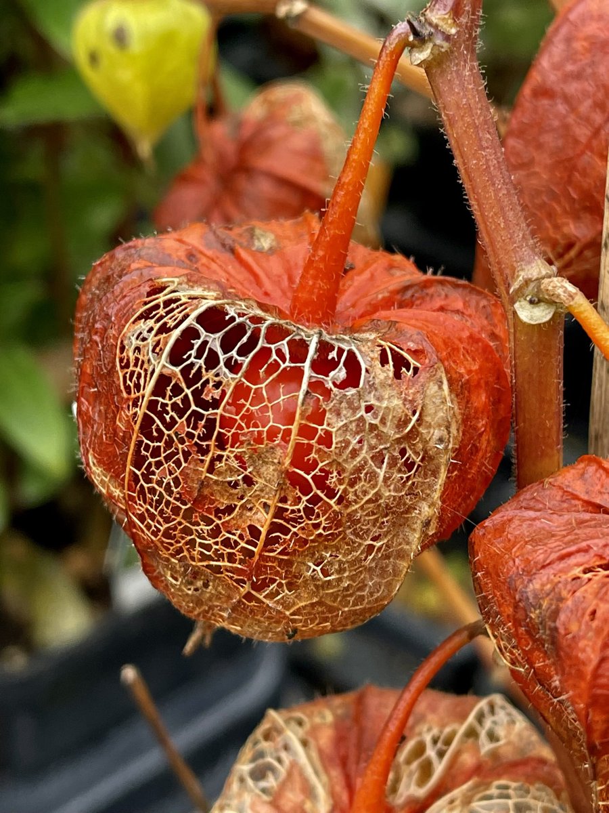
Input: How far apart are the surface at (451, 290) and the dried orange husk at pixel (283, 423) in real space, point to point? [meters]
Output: around 0.029m
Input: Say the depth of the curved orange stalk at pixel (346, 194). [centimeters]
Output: around 16.0cm
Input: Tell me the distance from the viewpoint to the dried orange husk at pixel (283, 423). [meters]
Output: around 0.157m
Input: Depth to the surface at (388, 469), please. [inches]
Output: around 6.2in
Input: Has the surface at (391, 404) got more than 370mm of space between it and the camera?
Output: no
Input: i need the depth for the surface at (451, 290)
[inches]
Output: around 6.8in
